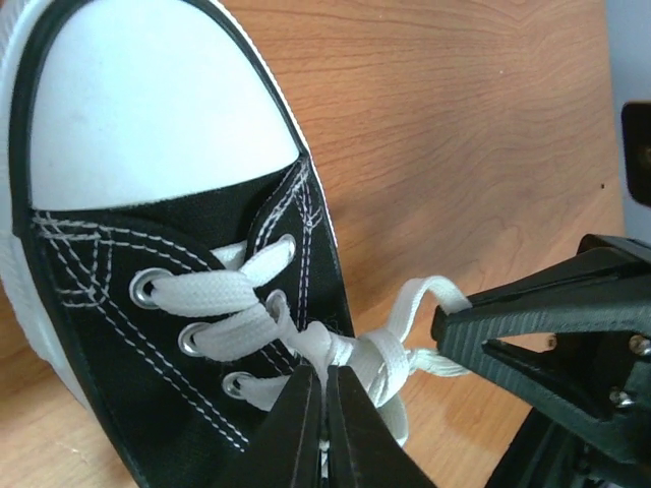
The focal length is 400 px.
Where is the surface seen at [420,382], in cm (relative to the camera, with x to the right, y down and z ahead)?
(5.4, 7.4, 21.5)

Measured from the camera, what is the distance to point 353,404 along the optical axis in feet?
0.242

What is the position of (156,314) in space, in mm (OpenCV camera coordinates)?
(-35, 15, 84)

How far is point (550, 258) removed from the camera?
334 mm

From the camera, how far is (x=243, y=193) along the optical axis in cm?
9.9

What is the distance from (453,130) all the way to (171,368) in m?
0.204

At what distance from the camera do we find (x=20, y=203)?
0.241 feet

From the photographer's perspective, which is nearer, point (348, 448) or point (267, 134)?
point (348, 448)

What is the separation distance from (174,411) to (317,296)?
5.4 cm

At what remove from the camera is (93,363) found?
0.081m

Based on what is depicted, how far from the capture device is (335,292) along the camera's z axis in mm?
135

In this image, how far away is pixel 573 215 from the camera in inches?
14.48

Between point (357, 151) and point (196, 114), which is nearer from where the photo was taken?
point (196, 114)

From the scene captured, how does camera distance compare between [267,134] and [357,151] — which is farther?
[357,151]

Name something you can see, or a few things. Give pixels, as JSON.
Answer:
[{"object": "white lace", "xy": [351, 351]}]

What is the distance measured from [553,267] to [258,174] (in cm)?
12.1

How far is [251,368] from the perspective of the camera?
0.097 meters

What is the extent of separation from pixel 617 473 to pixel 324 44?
1.321ft
